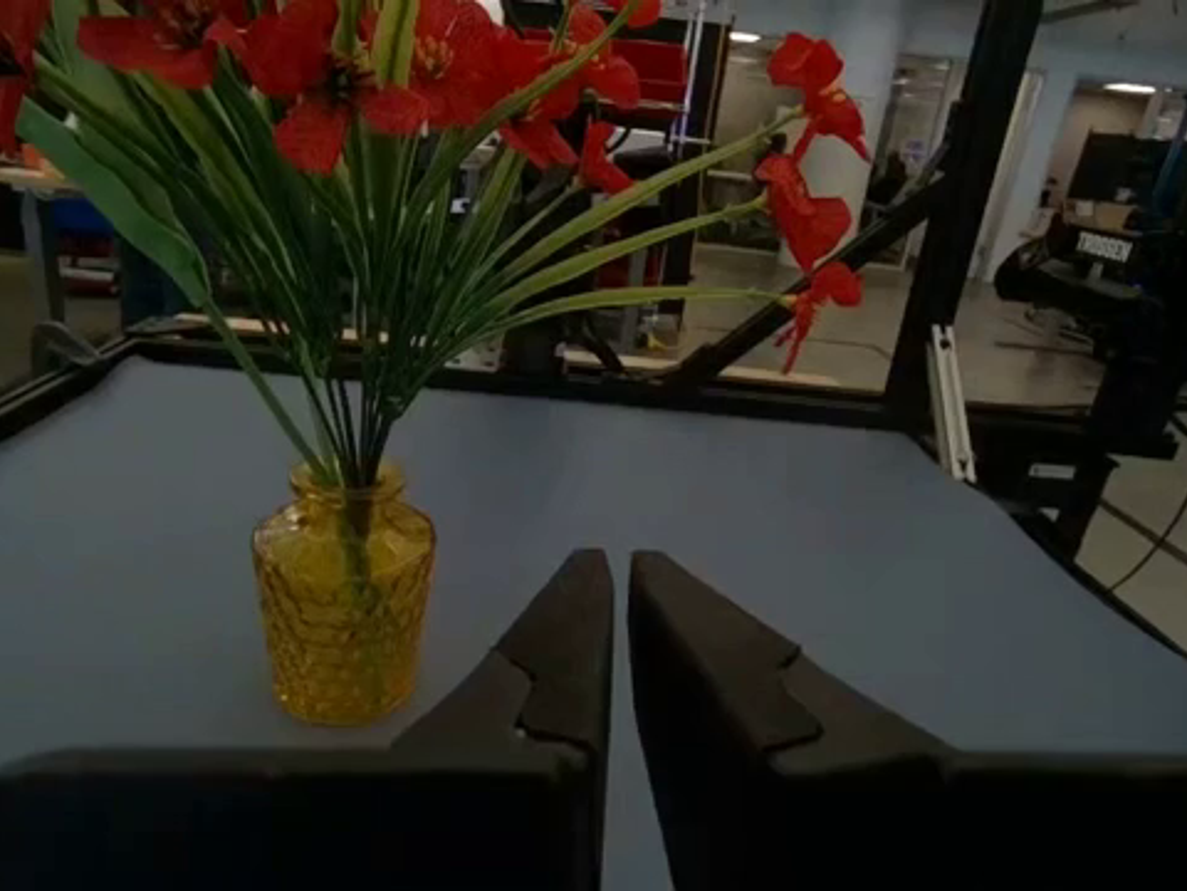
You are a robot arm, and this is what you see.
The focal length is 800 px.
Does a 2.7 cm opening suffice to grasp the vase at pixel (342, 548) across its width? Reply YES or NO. NO
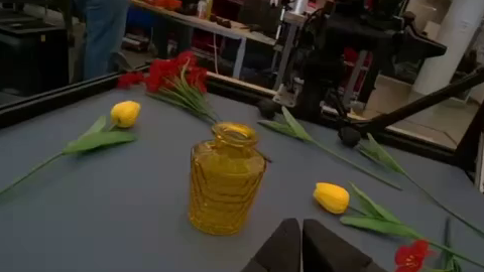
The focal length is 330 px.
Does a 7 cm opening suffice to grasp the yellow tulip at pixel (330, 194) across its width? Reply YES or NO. YES
